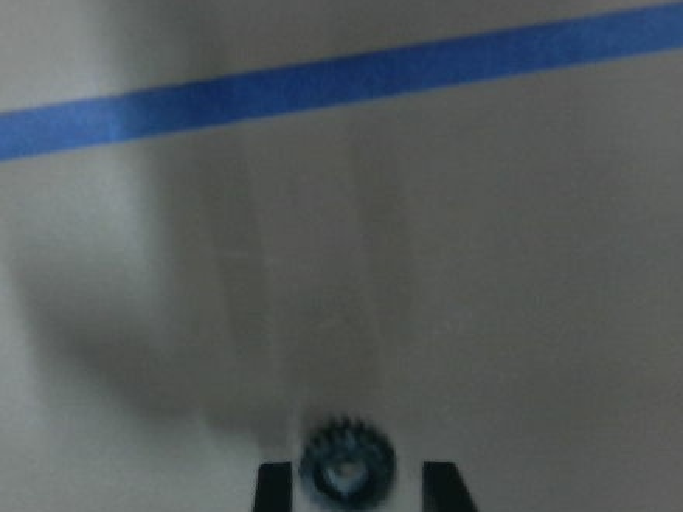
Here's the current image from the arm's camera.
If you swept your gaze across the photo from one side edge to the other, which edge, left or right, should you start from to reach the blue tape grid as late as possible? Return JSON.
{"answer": "right"}

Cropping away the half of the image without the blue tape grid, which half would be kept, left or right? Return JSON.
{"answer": "left"}

